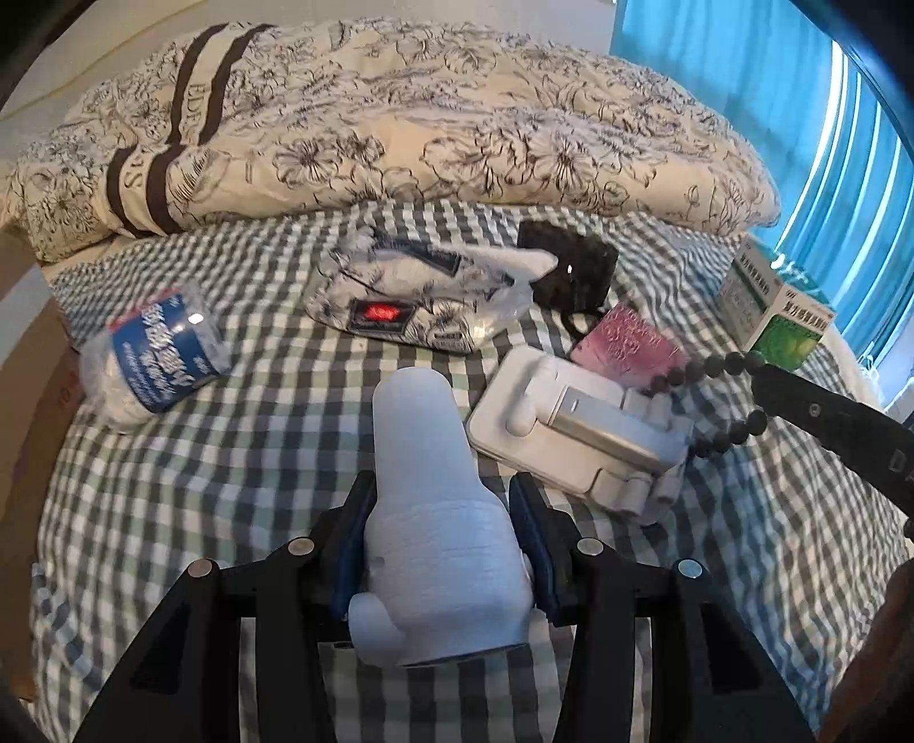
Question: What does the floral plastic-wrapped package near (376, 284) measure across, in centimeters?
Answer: 5.6 centimeters, roughly.

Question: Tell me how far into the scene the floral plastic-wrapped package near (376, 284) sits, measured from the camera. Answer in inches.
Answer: Somewhere near 7.4 inches.

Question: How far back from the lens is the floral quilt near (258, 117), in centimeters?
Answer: The floral quilt near (258, 117) sits about 36.3 centimeters away.

